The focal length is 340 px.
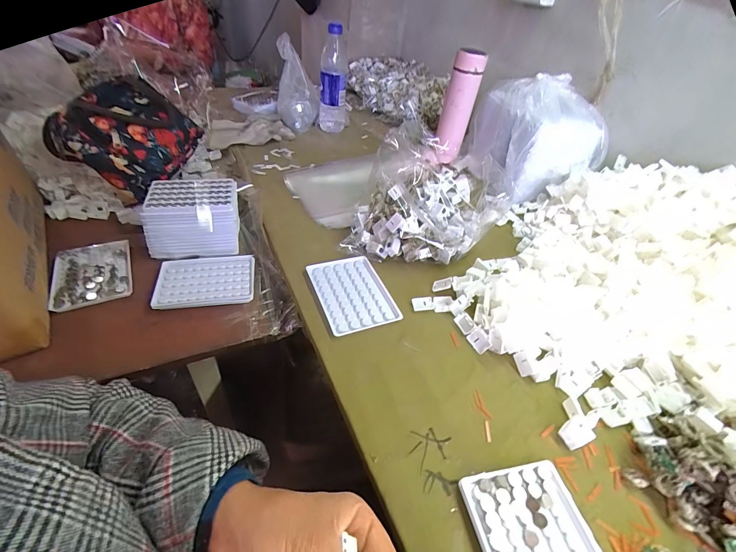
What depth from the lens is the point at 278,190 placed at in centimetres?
65.5

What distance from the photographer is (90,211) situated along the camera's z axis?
0.592 meters

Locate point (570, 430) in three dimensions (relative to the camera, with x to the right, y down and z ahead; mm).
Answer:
(207, 158, 348)

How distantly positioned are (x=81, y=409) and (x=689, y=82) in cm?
95.1

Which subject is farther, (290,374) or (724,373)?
(290,374)

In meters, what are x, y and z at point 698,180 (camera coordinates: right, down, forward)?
(0.514, -0.148, 0.530)

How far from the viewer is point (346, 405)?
0.349 meters

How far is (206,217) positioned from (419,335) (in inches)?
17.04

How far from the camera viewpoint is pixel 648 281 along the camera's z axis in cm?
47.2

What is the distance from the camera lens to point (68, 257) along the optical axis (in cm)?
50.9

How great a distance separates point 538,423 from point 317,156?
2.390 ft

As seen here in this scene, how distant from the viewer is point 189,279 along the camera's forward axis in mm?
492

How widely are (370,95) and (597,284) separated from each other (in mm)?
781

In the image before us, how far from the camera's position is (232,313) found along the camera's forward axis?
475 millimetres

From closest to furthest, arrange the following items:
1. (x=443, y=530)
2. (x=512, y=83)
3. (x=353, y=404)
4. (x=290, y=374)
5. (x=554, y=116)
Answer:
(x=443, y=530) → (x=353, y=404) → (x=554, y=116) → (x=512, y=83) → (x=290, y=374)

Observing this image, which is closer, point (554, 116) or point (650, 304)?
point (650, 304)

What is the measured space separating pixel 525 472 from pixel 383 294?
0.253 m

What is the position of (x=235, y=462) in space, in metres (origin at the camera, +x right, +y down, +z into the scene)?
(-0.104, 0.145, 0.266)

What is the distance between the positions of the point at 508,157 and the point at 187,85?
91.0 centimetres

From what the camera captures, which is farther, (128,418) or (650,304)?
(650,304)

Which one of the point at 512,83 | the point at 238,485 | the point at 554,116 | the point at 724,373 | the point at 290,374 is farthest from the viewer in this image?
the point at 290,374

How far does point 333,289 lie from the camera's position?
46.7 cm

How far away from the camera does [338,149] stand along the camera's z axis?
0.863 meters
